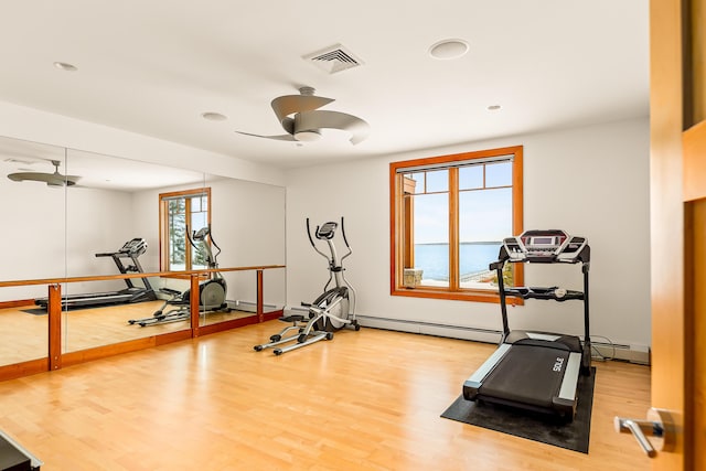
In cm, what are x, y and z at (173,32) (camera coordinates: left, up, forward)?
(114, 129, 252)

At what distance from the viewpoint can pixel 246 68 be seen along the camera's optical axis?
9.94 ft

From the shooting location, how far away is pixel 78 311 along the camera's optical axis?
4312mm

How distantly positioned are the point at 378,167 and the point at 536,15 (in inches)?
145

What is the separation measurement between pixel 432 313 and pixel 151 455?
385 cm

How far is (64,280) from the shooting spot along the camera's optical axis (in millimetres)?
4117

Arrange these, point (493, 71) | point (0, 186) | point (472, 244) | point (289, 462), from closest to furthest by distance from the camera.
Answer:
point (289, 462), point (493, 71), point (0, 186), point (472, 244)

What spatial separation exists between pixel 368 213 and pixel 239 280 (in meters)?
2.27

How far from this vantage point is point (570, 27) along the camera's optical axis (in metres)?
2.47

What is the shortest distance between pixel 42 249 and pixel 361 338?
3.73m

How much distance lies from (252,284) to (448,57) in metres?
4.65

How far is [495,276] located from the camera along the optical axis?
5.27 m

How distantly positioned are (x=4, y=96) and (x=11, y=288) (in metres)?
1.77

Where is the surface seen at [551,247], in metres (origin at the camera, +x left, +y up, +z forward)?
(-1.95, -0.12, 3.90)

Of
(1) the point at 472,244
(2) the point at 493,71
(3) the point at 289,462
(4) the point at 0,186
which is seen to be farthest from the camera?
(1) the point at 472,244

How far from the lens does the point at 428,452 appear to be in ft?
7.98

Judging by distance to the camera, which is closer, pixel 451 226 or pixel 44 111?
pixel 44 111

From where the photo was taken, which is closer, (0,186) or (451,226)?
(0,186)

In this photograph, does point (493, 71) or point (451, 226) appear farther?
point (451, 226)

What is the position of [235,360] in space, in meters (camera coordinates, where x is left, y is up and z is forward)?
(1.29, -1.37, 4.34)

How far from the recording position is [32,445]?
250 centimetres

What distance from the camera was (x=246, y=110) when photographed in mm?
3936

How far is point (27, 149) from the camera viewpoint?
3.88 metres
